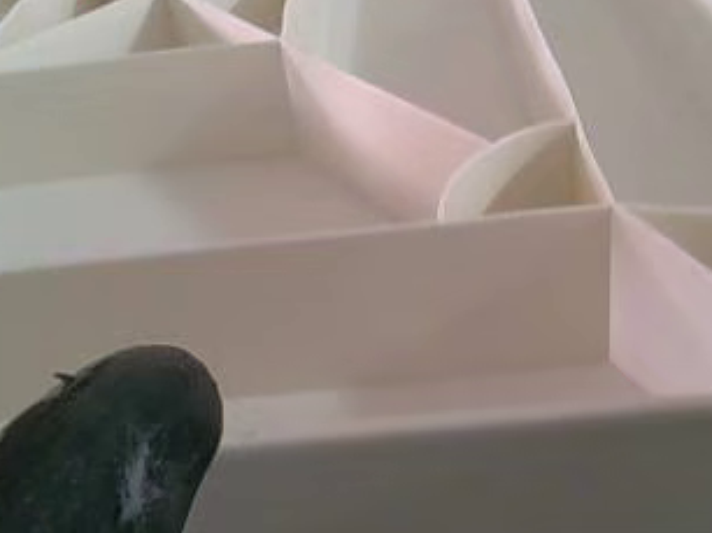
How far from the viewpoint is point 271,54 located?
23.9cm

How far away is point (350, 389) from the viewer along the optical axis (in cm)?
15.8

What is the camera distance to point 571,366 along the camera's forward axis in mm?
154

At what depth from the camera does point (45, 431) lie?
74mm

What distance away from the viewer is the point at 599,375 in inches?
5.93

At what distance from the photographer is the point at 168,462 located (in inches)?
3.40

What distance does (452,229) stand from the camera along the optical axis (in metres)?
0.149

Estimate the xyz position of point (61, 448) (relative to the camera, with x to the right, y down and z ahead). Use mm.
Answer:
(-22, 14, 73)

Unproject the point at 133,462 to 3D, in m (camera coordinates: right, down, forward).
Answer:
(-0.018, 0.016, 0.080)

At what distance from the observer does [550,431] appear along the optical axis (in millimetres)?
107

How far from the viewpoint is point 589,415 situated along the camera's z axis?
10.6cm
